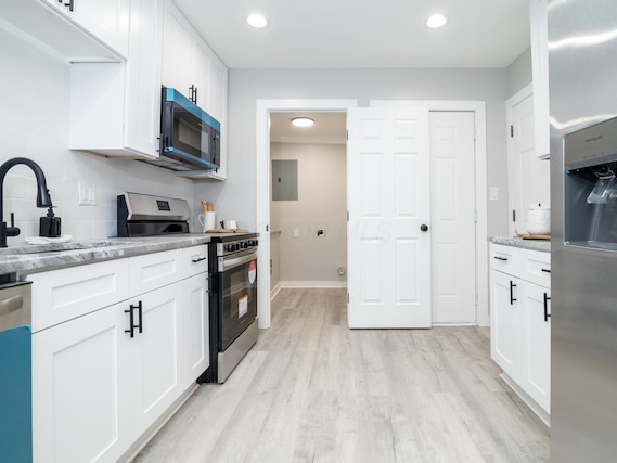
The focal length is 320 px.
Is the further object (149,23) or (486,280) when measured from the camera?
(486,280)

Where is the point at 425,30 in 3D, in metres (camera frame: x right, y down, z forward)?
(0.90, -1.53, 2.43)

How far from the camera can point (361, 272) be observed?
119 inches

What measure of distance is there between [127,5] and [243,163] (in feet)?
4.97

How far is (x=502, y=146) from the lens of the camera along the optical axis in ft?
9.77

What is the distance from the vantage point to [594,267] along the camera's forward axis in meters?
0.83

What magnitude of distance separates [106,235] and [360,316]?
83.3 inches

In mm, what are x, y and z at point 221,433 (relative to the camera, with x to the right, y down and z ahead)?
(-405, 950, 1538)

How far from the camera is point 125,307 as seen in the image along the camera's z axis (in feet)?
4.23

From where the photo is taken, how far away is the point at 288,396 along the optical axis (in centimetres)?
184

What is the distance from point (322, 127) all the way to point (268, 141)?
1624 millimetres

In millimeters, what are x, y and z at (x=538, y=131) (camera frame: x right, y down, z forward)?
(1497, -648, 2034)

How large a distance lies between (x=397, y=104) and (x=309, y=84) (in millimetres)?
852

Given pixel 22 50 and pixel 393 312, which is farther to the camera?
pixel 393 312

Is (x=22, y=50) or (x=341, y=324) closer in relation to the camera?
(x=22, y=50)

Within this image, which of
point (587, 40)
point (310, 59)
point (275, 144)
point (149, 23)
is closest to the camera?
point (587, 40)

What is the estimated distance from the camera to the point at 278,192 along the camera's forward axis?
16.6ft

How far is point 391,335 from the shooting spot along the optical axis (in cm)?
281

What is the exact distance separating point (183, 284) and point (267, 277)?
1.37 meters

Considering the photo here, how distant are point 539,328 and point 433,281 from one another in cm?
159

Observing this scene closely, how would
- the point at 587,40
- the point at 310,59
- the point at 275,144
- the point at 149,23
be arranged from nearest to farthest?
the point at 587,40, the point at 149,23, the point at 310,59, the point at 275,144

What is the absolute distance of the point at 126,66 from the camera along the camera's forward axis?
5.65 feet

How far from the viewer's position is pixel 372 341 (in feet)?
8.84
